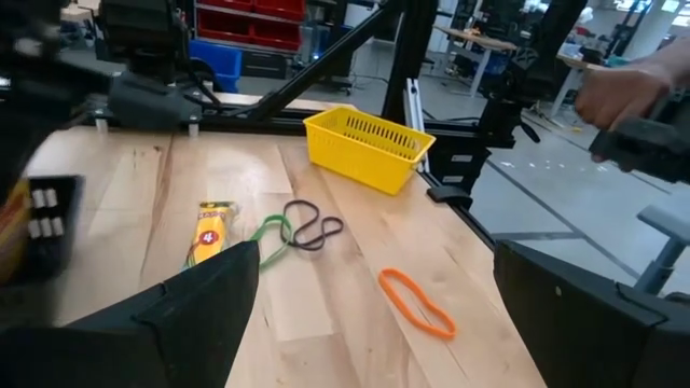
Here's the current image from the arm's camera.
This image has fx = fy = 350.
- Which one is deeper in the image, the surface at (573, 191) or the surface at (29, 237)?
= surface at (573, 191)
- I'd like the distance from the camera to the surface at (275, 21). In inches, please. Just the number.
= 128.6
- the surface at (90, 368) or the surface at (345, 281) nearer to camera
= surface at (90, 368)
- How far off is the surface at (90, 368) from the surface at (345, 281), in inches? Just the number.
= 10.1
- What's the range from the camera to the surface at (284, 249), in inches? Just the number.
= 12.4
